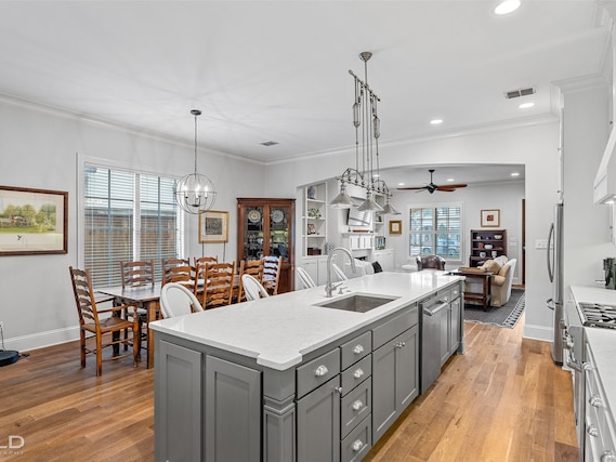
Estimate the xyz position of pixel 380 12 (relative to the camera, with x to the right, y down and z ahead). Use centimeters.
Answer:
(48, -145, 240)

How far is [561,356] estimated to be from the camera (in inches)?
146

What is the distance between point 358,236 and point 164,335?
23.5 feet

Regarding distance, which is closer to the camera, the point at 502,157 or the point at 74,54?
the point at 74,54

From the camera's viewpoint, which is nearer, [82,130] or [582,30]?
[582,30]

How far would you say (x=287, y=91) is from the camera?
3712 millimetres

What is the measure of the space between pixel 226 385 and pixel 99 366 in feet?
8.03

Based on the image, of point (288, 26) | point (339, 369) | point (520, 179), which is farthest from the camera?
point (520, 179)

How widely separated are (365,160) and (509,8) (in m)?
3.99

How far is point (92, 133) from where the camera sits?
455cm

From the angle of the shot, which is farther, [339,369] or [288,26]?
[288,26]

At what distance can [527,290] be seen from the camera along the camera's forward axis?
4559 mm

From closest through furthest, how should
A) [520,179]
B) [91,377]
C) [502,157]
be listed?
[91,377] → [502,157] → [520,179]

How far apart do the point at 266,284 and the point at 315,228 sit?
8.47 feet

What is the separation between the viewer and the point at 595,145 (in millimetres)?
3488

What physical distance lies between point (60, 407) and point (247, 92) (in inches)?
127

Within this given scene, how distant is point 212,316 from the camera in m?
2.14

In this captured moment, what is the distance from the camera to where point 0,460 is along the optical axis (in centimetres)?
208

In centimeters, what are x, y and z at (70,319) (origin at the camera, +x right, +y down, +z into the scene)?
(-291, 109, 433)

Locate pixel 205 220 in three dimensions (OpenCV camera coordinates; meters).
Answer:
(-1.72, -0.18, 5.95)

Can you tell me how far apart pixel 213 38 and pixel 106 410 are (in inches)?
115

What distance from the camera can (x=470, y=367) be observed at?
3630 millimetres

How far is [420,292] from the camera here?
297 cm
